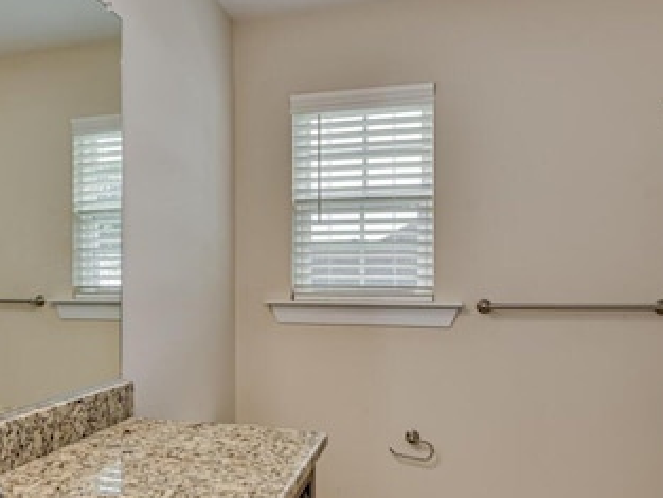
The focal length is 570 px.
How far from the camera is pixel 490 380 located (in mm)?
2243

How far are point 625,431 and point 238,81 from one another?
2.02 metres

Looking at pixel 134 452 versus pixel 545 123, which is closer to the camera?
pixel 134 452

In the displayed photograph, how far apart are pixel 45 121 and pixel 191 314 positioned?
0.87m

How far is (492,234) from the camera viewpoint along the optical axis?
227 cm

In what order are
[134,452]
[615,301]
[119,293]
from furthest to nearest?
1. [615,301]
2. [119,293]
3. [134,452]

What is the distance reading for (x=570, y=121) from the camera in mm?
2270

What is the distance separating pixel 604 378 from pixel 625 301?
284mm

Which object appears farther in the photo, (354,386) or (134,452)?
(354,386)

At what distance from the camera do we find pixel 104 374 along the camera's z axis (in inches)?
55.2

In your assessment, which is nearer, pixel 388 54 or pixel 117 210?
pixel 117 210

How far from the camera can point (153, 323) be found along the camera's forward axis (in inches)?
65.4

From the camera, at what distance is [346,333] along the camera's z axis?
2339 mm

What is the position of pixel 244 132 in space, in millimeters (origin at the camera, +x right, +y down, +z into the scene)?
(-390, -491, 2455)

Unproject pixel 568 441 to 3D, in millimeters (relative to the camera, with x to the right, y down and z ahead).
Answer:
(853, 721, 2188)

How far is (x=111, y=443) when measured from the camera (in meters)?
1.23

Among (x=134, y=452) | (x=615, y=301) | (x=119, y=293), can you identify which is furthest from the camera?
(x=615, y=301)

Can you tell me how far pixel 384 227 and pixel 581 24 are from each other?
100cm

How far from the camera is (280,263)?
2396 millimetres

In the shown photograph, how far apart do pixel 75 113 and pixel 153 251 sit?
473 mm

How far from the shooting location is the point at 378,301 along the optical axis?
2284 mm

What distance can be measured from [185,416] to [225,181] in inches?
38.6

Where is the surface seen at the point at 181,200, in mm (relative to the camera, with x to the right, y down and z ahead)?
(-516, -159, 1875)
